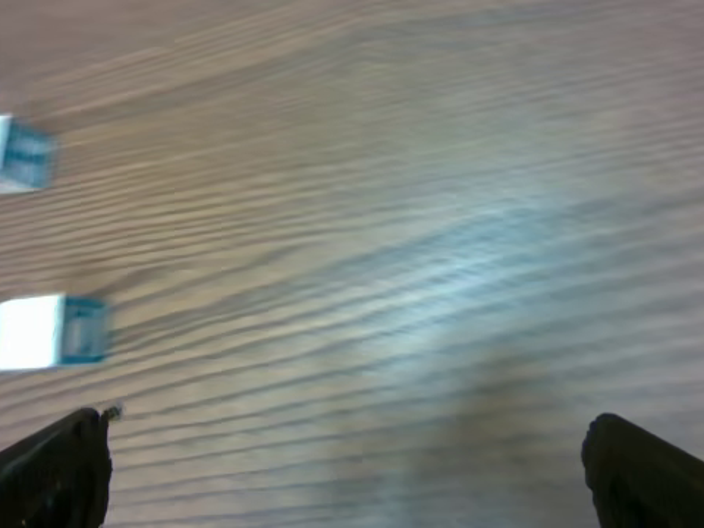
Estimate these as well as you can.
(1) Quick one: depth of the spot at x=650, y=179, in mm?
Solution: 184
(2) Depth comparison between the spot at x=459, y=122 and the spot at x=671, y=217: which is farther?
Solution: spot at x=459, y=122
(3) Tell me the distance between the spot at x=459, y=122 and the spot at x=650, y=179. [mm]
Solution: 79
